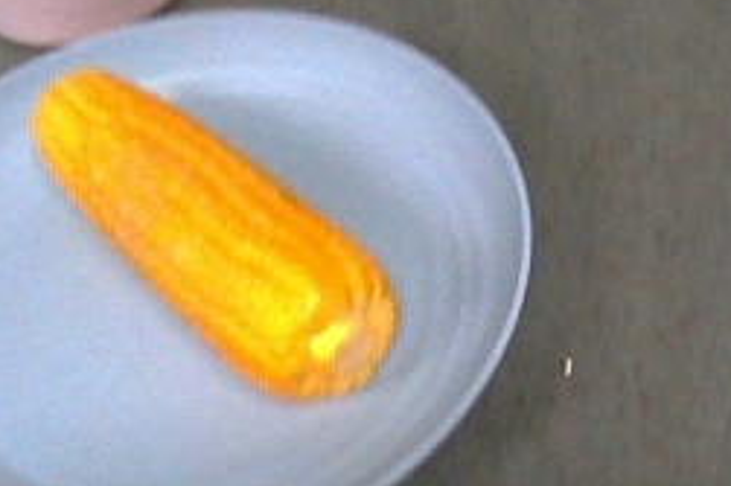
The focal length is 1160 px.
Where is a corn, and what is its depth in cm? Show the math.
Location: (283, 292)
Opposite edges: (163, 294), (259, 169)
Apparent span = sqrt((259 - 163)^2 + (294 - 169)^2) = 158 px
True span: about 4.7 cm
Depth = focal length * true span / apparent span = 1160 * 4.7 / 158 = 34.5 cm
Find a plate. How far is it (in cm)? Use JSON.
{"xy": [18, 403], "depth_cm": 35.7}
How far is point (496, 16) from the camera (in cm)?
45.0
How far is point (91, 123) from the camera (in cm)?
37.0
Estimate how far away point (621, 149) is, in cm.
39.9
